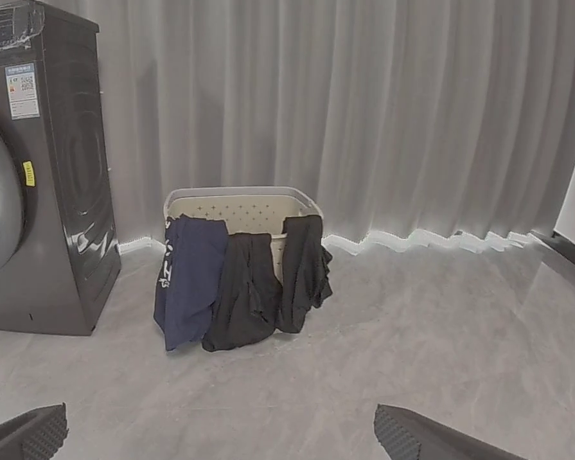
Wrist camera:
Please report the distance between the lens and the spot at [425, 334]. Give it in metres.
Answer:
0.997 m.
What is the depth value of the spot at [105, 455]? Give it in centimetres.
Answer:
51.6 cm.
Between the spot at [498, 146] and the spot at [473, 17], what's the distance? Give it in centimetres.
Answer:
56.8 cm.
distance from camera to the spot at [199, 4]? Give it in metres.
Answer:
1.006 m.
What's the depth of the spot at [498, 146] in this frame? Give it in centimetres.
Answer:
144.3 cm.
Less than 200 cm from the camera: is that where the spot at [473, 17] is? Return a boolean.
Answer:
True
